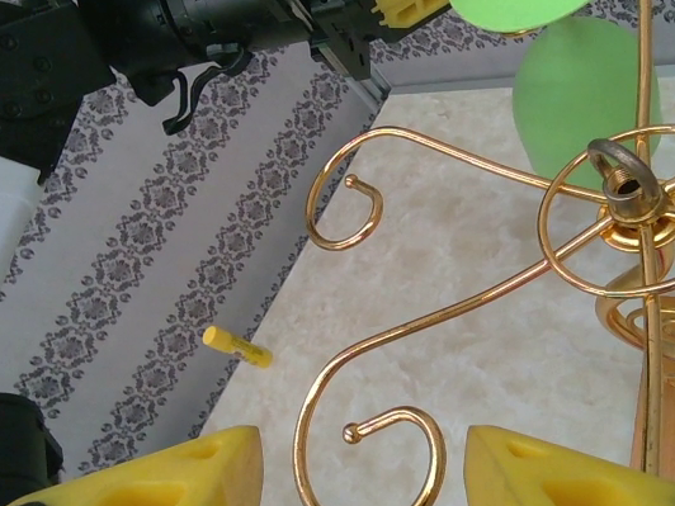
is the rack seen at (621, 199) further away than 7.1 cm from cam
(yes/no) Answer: yes
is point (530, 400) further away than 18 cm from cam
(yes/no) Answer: yes
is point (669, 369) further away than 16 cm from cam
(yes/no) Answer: yes
